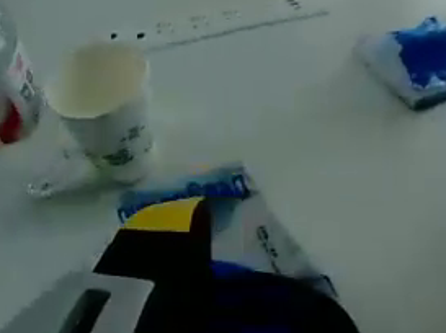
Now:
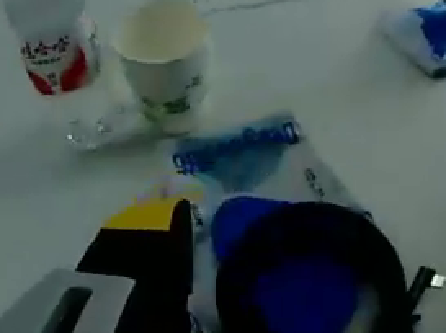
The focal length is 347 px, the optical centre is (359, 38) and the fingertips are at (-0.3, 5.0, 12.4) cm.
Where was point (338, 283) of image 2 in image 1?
out of view
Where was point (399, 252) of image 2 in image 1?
[358, 323]
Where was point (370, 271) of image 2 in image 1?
out of view
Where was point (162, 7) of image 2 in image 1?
[99, 52]
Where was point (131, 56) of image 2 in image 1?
[61, 110]
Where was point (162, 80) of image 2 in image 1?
[96, 134]
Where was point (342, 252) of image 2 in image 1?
[291, 320]
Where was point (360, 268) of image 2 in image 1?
out of view
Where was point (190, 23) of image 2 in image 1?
[127, 70]
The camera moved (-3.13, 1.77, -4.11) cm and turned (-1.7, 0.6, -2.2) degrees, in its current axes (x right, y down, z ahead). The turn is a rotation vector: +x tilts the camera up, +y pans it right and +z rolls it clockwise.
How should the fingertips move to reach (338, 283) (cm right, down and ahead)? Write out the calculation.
Same point in image 1: out of view, so can't triangulate
Depth by eye ~ 17.1 cm
Right of the camera ~ -1.2 cm
Down from the camera ~ 14.8 cm
From the fingertips = (right, down, depth) - fingertips = (-1.2, 14.8, 17.1) - (-0.3, 5.0, 12.4) = (-0.9, 9.8, 4.7) cm
Is that point where the fingertips would close? no
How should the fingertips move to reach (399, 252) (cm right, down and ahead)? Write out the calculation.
Same point in image 1: (358, 323)
Lens distortion: too large to triangulate
Depth by eye ~ 20.0 cm
Right of the camera ~ 2.7 cm
Down from the camera ~ 14.4 cm
From the fingertips = (right, down, depth) - fingertips = (2.7, 14.4, 20.0) - (-0.3, 5.0, 12.4) = (3.0, 9.4, 7.6) cm
Is that point where the fingertips would close? no
